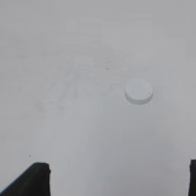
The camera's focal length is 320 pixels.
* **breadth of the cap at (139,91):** 3.9 cm
